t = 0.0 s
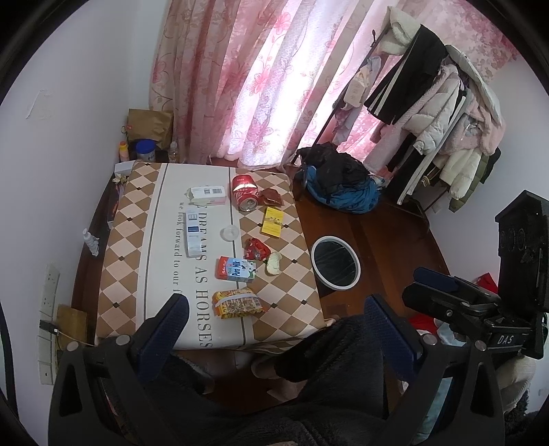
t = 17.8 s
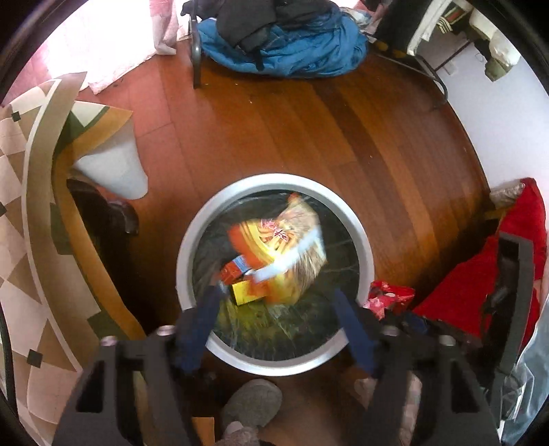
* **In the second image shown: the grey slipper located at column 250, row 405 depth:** 0.377 m
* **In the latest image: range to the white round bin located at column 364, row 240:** 0.264 m
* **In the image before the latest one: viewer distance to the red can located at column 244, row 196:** 0.581 m
